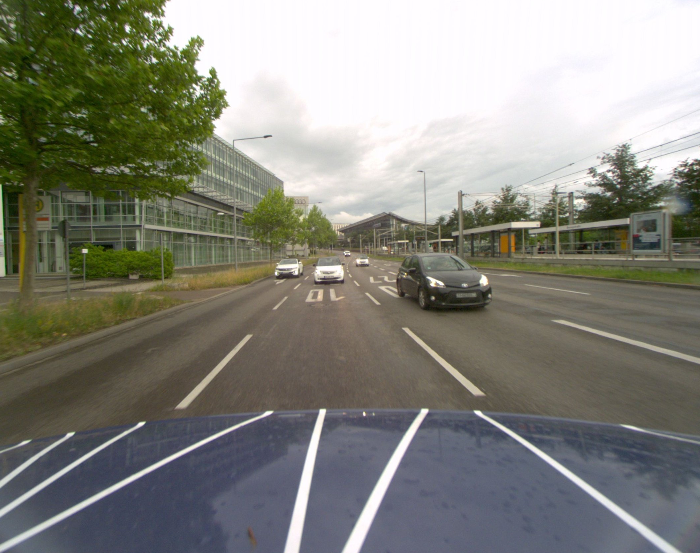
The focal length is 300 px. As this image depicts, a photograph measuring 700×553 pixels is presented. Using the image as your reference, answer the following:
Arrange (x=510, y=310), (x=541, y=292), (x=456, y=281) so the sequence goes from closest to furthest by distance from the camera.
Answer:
(x=456, y=281) < (x=510, y=310) < (x=541, y=292)

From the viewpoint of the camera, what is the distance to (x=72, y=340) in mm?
5767

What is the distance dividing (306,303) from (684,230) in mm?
54287

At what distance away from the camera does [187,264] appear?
3309 centimetres

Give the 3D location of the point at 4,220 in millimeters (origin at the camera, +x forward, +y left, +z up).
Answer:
(21531, 27893, 4485)

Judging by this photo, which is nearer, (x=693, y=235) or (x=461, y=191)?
(x=461, y=191)

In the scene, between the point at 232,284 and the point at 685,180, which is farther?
the point at 685,180

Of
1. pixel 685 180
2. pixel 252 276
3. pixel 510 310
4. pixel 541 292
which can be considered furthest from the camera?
pixel 685 180

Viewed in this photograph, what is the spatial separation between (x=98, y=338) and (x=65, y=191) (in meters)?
6.43

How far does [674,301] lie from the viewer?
30.6ft

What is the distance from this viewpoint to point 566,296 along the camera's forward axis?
1052cm

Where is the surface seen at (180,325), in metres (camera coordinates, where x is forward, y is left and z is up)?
(7.81, 4.62, -1.31)

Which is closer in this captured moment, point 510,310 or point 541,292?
point 510,310

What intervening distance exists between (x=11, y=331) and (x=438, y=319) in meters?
8.84

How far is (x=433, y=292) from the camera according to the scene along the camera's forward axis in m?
7.94

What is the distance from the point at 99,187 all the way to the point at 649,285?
60.9ft

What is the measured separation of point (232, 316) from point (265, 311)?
3.61ft

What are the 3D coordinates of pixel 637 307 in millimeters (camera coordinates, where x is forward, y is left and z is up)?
(8542, -7289, -774)

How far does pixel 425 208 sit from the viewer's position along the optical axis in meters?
37.8

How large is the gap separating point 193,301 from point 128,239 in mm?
25590

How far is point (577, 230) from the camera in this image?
31.5 metres

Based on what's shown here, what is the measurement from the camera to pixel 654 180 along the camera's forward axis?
38.5m

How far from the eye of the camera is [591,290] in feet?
39.1
